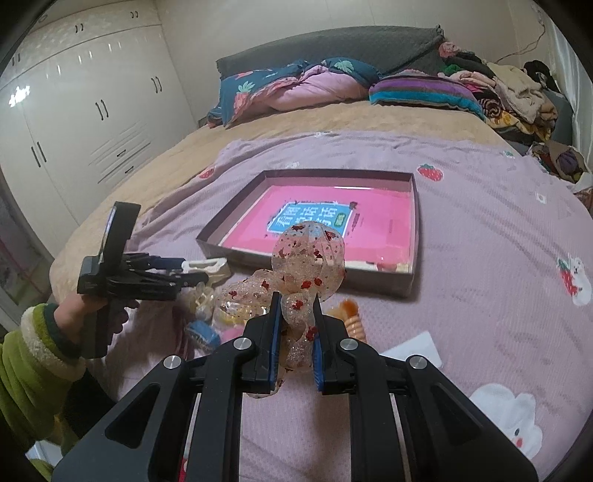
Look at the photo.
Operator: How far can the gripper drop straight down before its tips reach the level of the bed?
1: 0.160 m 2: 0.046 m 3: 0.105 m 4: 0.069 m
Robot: 3
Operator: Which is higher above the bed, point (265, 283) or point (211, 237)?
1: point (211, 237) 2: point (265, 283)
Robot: 2
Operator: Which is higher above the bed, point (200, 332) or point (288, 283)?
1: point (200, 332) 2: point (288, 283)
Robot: 2
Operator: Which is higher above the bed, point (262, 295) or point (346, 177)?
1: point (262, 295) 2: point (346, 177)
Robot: 1
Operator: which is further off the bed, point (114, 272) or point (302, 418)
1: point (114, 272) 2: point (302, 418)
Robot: 1
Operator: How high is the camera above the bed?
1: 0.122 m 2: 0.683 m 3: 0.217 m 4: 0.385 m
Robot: 3
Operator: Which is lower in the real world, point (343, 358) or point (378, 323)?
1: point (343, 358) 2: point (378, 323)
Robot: 2
